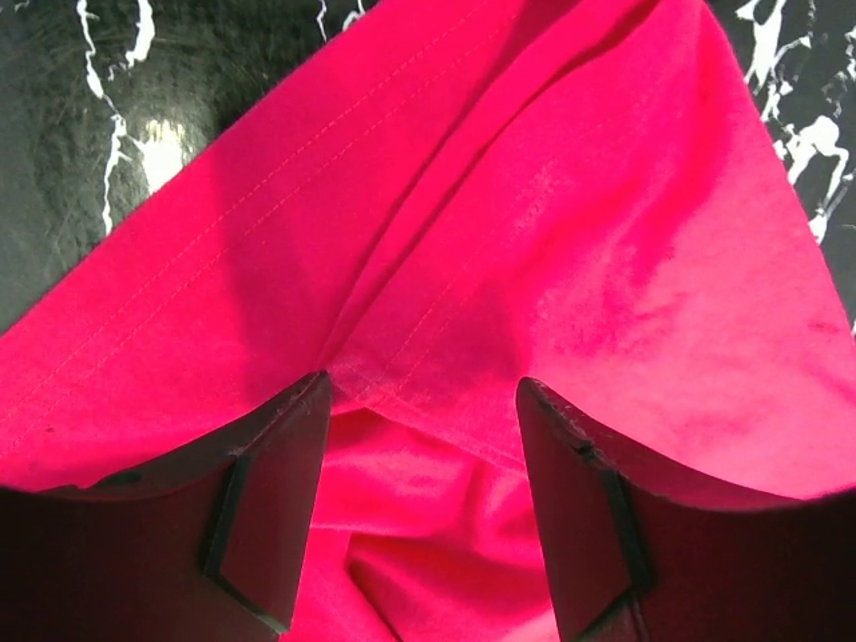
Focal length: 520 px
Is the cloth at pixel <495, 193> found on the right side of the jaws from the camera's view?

Yes

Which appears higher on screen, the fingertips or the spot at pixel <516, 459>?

The fingertips

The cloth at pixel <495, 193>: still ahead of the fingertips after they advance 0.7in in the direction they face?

Yes

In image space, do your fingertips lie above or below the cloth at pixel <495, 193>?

Below

